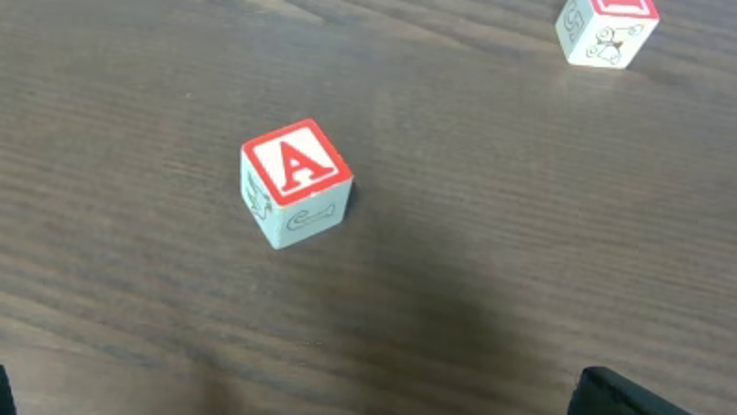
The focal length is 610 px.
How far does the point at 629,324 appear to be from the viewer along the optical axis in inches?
9.20

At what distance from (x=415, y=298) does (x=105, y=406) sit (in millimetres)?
111

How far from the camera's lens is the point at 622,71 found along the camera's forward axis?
0.308 metres

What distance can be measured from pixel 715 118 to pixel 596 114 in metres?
0.057

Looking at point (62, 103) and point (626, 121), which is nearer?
point (62, 103)

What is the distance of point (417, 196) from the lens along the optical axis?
248mm

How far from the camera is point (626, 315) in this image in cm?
23.5

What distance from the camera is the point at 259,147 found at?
208 millimetres

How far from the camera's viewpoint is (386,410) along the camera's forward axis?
0.655 ft

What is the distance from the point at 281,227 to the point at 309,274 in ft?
0.071

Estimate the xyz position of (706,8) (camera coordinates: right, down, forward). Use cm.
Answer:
(18.0, -10.8, 34.8)

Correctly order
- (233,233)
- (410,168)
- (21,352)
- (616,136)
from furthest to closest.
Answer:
(616,136) → (410,168) → (233,233) → (21,352)

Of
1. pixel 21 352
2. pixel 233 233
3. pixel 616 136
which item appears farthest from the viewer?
pixel 616 136

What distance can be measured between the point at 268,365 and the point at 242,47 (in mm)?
150

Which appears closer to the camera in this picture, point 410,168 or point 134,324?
point 134,324

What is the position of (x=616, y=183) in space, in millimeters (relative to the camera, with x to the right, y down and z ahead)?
(102, -11, 269)

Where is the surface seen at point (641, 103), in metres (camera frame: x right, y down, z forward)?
(0.125, -0.049, 0.298)

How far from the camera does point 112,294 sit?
202 millimetres

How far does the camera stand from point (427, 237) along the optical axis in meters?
0.238

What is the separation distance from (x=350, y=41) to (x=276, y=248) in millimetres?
118

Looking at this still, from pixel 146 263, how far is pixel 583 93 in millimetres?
211

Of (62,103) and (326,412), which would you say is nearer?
(326,412)

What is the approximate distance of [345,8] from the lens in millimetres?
301
